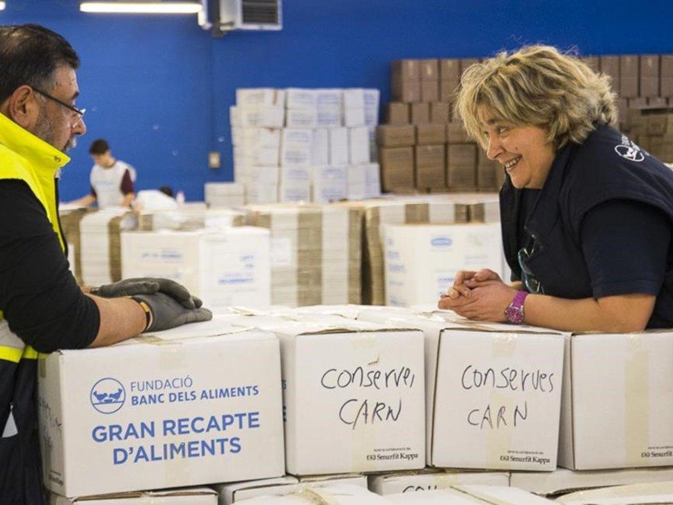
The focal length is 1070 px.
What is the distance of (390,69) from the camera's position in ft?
46.2

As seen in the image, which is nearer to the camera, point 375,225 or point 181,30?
point 375,225

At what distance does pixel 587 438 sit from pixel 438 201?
13.7ft

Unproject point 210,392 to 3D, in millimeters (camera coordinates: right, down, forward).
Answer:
(-288, 319, 2428)

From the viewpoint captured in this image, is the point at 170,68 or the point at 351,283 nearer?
the point at 351,283

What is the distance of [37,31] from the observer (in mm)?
2529

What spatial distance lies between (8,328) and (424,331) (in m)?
0.98

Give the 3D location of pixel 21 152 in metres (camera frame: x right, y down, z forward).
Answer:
(-0.73, -0.23, 2.45)

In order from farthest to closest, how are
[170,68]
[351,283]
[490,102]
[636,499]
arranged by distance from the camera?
[170,68]
[351,283]
[490,102]
[636,499]

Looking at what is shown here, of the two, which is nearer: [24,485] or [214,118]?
[24,485]

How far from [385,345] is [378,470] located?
298 millimetres

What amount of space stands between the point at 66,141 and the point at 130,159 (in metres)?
10.9

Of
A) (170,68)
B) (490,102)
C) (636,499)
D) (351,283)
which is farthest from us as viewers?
(170,68)

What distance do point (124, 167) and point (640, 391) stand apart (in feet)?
32.8

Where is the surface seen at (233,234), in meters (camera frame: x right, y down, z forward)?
(-0.56, -0.10, 5.79)

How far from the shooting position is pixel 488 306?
2.80 meters

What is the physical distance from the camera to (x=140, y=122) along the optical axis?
13325mm

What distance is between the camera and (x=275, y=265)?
6219 mm

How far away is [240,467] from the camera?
2.44 m

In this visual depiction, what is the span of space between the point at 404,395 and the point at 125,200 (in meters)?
9.78

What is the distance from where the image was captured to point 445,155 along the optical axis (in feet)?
43.1

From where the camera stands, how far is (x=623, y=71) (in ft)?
46.3

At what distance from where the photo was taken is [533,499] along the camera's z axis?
7.32 feet
